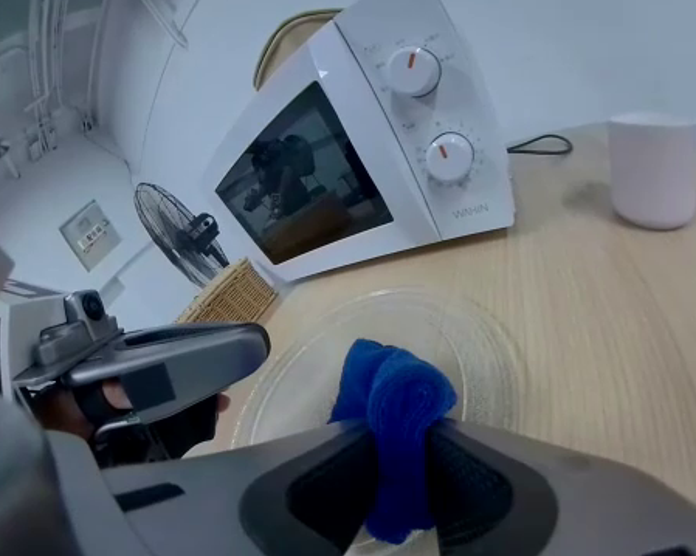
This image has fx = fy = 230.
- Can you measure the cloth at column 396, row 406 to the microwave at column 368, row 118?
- It's about 23.0 centimetres.
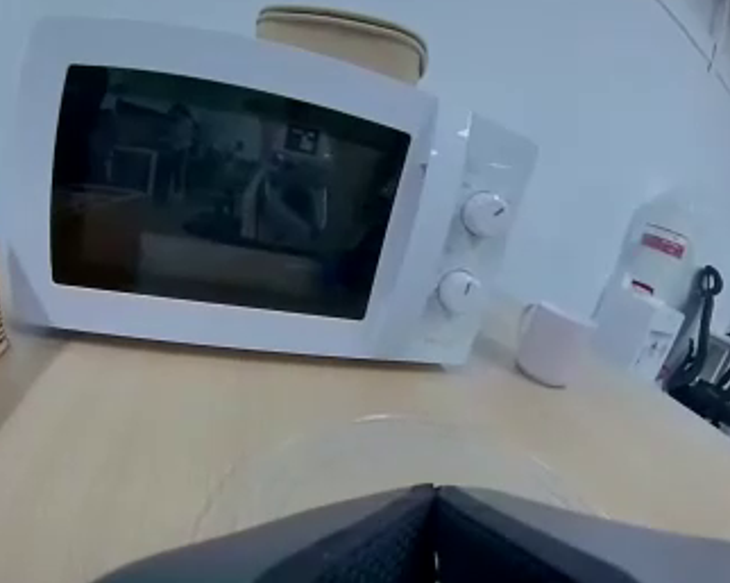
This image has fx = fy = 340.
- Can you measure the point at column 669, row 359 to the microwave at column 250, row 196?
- It's about 227.6 centimetres.
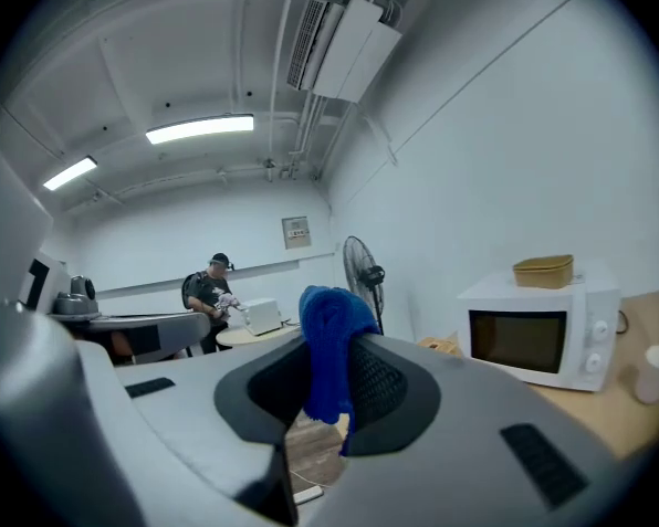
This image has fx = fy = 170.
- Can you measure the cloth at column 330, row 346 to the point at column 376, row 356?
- It's about 3.2 centimetres.
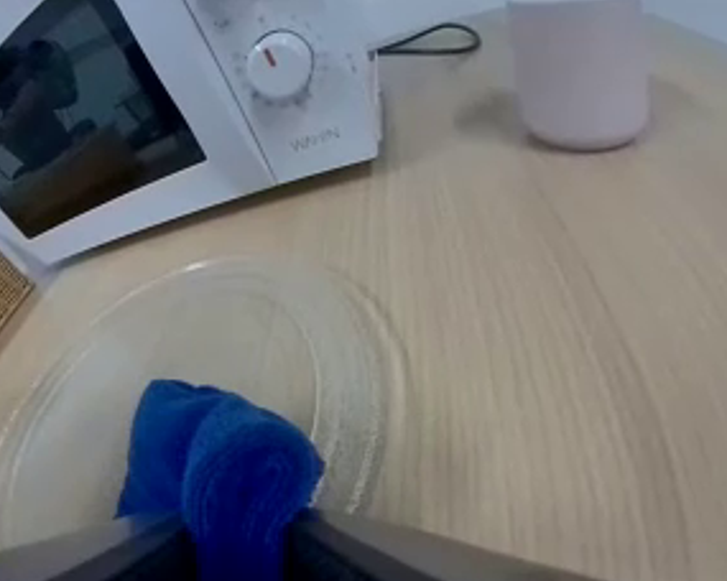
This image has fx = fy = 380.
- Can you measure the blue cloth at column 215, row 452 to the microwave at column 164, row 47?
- It's about 25.8 centimetres.
